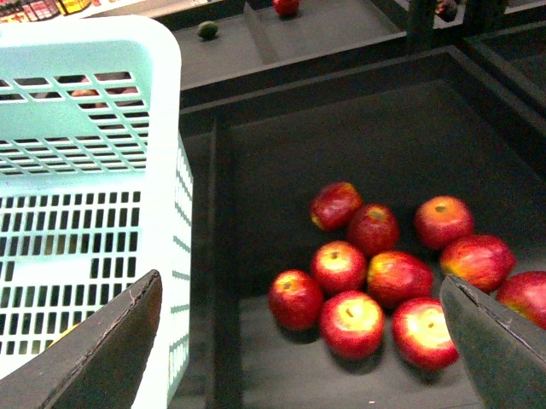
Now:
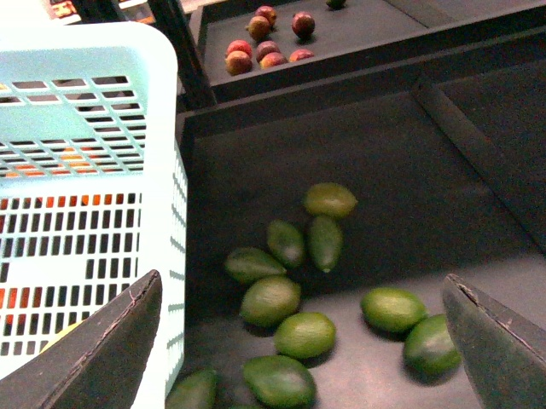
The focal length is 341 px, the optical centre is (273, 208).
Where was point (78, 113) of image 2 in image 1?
[82, 110]
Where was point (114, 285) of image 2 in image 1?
[118, 285]
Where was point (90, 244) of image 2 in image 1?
[94, 242]
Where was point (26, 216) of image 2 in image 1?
[31, 214]
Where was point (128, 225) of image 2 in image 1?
[133, 224]
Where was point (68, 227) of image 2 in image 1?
[72, 226]
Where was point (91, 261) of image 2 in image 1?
[94, 260]
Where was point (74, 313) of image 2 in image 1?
[79, 313]
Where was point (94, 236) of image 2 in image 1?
[98, 235]
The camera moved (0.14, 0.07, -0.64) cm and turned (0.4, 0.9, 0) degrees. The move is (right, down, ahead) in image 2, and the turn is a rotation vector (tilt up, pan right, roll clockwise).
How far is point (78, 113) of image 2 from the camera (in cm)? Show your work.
Match in image 1: (82, 110)
Lens distortion: small
Without the rotation = (82, 110) rotated by (-0.4, -0.9, 0) degrees = (75, 112)
Shift in x = 75 - 78 = -3 px, too small to triangulate
Depth by eye ~ 28.6 cm
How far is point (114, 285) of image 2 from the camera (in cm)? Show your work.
Match in image 1: (118, 285)
Lens distortion: small
Without the rotation = (118, 285) rotated by (-0.4, -0.9, 0) degrees = (111, 288)
Shift in x = 111 - 114 = -3 px, too small to triangulate
Depth by eye ~ 38.3 cm
